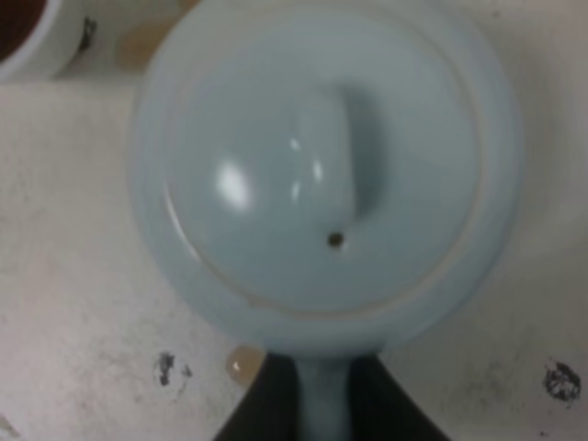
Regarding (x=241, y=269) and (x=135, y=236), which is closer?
(x=241, y=269)

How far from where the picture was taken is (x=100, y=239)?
16.0 cm

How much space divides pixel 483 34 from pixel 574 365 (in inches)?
3.64

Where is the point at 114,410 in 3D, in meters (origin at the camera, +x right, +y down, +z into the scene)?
(-0.051, 0.053, 0.159)

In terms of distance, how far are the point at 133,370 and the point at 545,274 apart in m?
0.117

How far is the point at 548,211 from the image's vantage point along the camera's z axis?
15.1cm

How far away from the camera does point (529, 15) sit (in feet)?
0.502

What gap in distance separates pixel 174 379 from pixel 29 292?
0.049 meters

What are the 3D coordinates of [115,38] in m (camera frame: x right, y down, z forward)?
(-0.051, -0.054, 0.161)

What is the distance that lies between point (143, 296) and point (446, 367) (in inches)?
3.41

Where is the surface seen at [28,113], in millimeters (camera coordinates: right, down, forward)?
(-77, -32, 163)

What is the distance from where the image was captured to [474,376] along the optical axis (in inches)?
5.95

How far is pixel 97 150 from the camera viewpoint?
6.34 inches

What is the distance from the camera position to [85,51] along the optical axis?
0.162 meters

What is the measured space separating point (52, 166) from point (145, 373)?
65 mm

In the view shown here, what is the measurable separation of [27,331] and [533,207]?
14.6 cm

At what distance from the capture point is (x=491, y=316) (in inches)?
5.95

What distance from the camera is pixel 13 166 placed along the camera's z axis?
0.535 ft

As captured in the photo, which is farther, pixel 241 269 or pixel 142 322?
pixel 142 322

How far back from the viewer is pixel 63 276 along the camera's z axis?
161 millimetres
